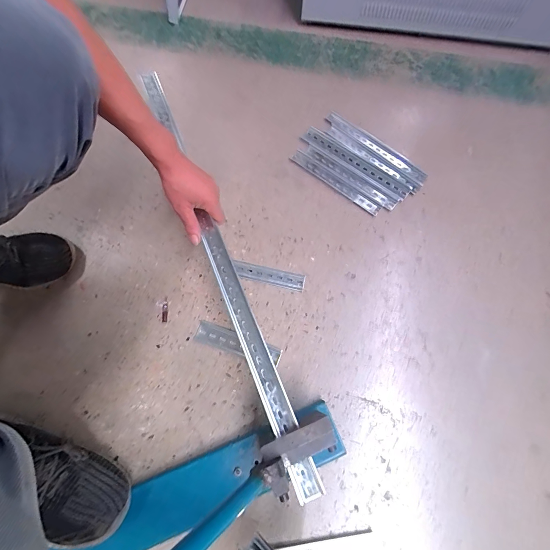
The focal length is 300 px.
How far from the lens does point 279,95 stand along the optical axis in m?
0.74

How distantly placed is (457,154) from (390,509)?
2.330ft

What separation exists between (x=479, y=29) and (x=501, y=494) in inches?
42.94

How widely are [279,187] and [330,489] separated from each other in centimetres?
56.8

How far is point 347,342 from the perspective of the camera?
55.7cm

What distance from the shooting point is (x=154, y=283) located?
58.8 cm

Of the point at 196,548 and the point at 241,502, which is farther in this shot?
the point at 241,502

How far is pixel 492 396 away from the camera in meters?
0.53

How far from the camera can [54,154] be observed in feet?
0.97

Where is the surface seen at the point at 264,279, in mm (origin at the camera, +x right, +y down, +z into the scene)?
(-20, 8, 588)

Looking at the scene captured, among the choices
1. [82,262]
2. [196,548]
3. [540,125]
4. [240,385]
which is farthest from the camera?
[540,125]

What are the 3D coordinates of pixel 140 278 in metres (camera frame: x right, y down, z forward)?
(-0.262, 0.006, 0.592)

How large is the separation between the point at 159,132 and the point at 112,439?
1.601ft

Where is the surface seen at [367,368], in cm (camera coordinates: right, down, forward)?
(16.5, 16.7, 54.1)

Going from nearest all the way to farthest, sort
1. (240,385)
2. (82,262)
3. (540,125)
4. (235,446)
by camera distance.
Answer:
(235,446) < (240,385) < (82,262) < (540,125)

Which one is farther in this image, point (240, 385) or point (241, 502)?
point (240, 385)

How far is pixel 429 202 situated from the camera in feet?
2.13

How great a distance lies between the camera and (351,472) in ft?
1.59

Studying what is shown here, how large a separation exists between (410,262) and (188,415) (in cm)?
50.3

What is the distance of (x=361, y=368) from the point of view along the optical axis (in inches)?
21.34

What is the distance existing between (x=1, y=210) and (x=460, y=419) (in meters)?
0.70

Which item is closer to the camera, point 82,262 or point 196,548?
point 196,548

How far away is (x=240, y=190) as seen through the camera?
0.66 metres
